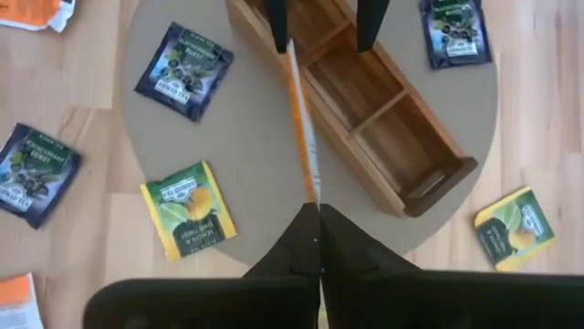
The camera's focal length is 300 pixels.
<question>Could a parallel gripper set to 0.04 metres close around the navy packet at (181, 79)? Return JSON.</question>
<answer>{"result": false}</answer>
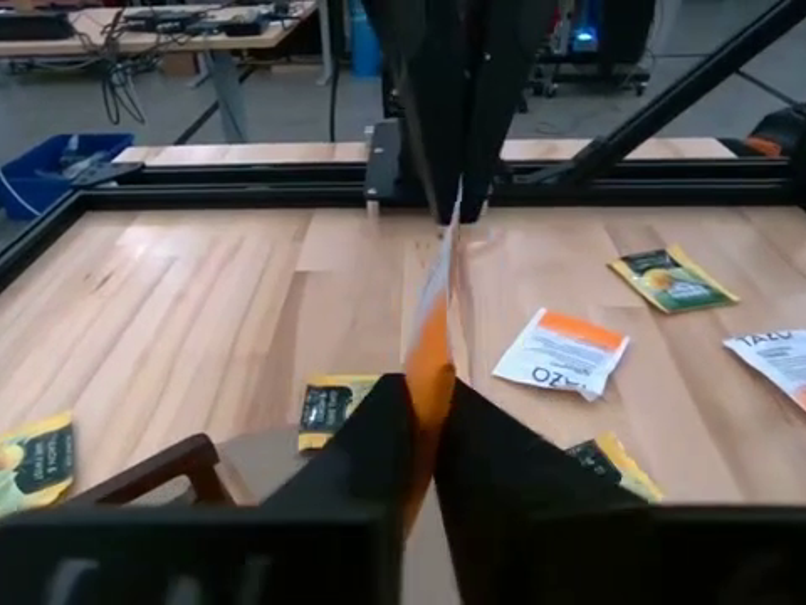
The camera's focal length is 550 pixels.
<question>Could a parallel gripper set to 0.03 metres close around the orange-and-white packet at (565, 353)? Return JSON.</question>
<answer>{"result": false}</answer>
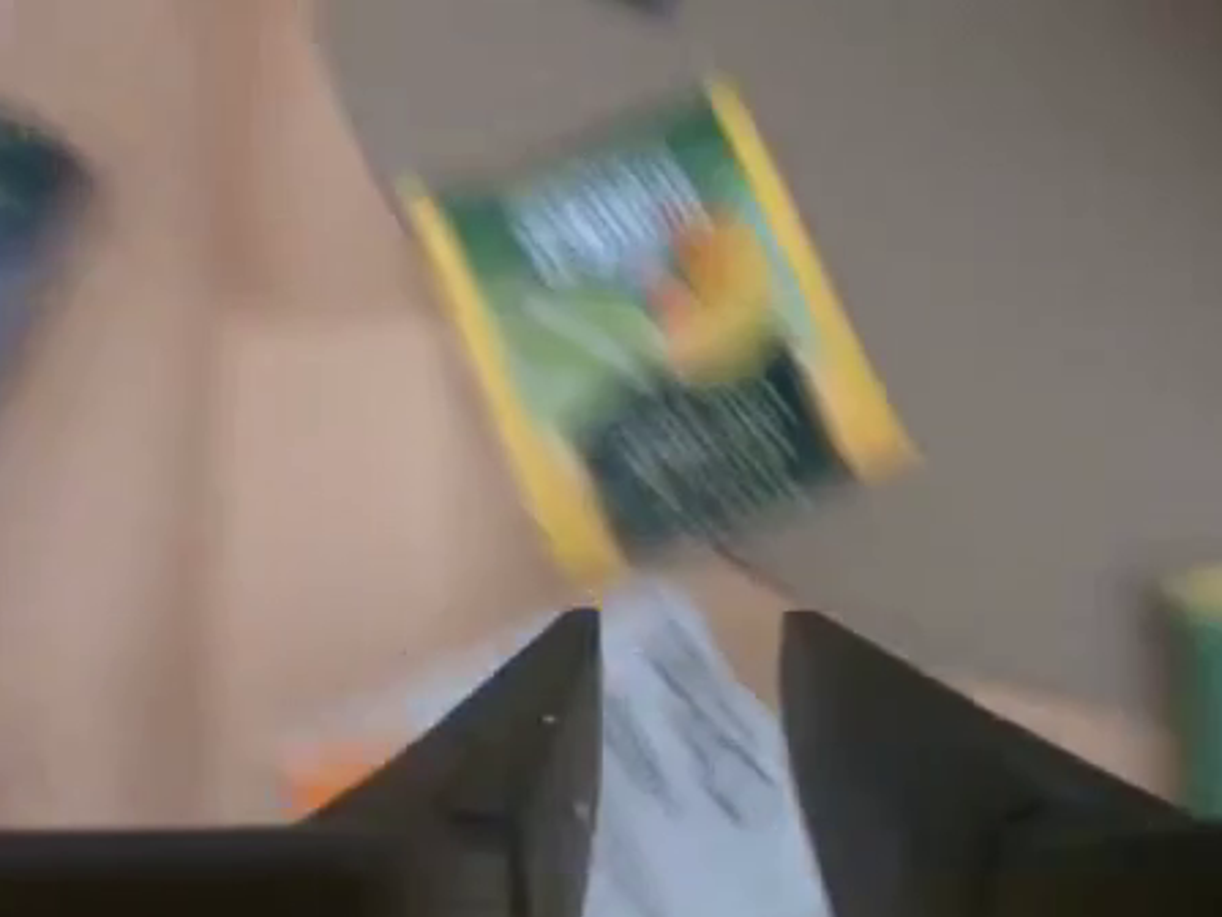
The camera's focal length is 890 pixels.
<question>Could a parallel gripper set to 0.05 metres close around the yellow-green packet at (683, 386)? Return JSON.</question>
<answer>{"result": false}</answer>
